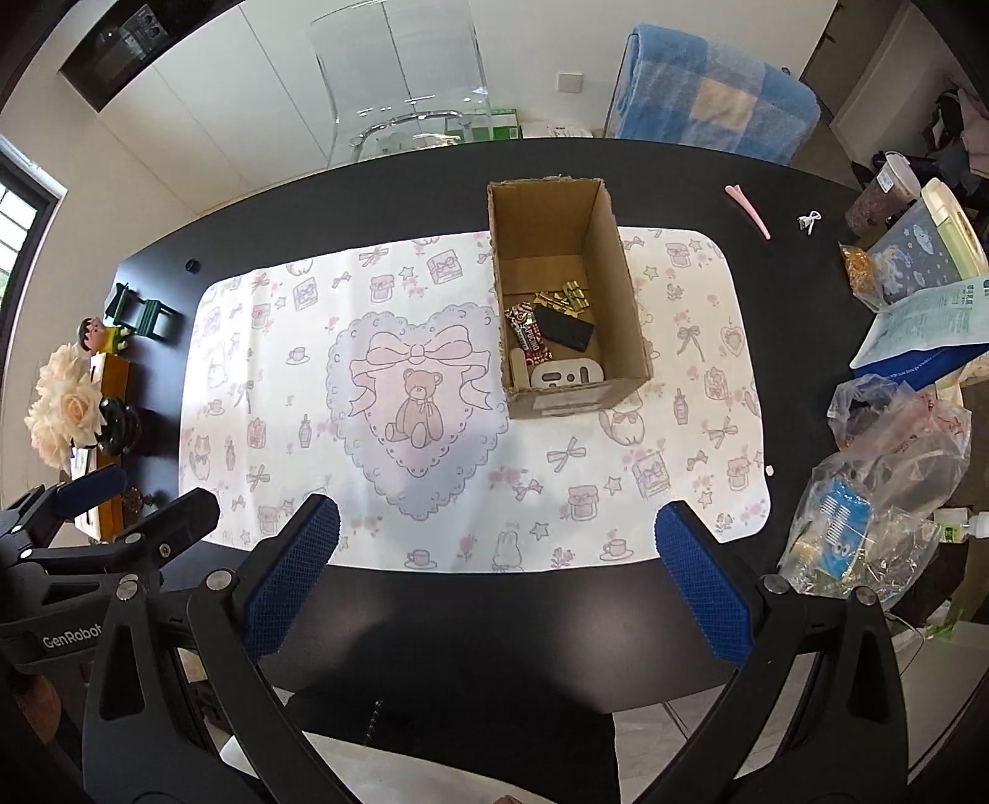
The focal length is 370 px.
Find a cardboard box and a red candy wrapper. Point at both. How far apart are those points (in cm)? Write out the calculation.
Cardboard box: at (554, 232), depth ≈ 37.0 cm
Red candy wrapper: at (520, 316), depth ≈ 39.5 cm
Offset in the image plane ≈ 9.7 cm
Depth offset = 39.5 − 37.0 = 2.5 cm
Straight-line distance = √(offset in the image plane² + depth offset²) = √(9.7² + 2.5²) = 10.0 cm
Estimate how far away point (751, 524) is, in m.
0.331
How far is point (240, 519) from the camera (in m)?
0.362
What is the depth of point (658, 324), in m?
0.391
